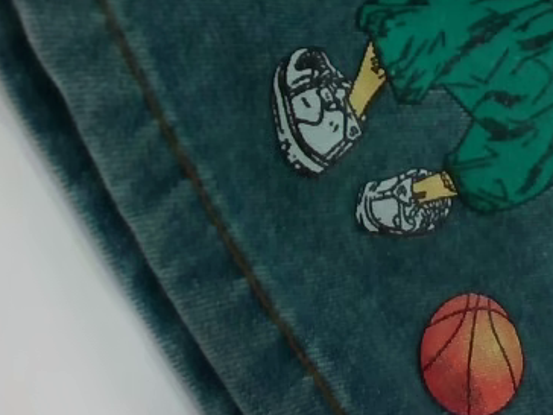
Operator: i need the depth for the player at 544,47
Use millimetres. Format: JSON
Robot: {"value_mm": 228}
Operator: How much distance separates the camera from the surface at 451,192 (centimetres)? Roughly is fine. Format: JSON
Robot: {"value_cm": 21}
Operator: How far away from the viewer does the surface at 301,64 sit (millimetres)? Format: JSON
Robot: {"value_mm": 200}
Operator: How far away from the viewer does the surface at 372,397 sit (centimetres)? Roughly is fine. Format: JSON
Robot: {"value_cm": 20}
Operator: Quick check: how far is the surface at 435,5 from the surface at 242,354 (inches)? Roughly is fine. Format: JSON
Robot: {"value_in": 4}
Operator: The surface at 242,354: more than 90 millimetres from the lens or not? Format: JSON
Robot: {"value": true}
